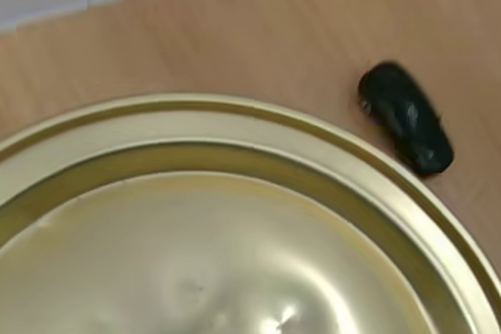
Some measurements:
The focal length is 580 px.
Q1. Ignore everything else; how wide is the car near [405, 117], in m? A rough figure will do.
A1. 0.03 metres.

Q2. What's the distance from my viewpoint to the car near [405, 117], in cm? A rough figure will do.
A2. 30 centimetres.

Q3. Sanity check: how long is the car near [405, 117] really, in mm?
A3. 67 millimetres.

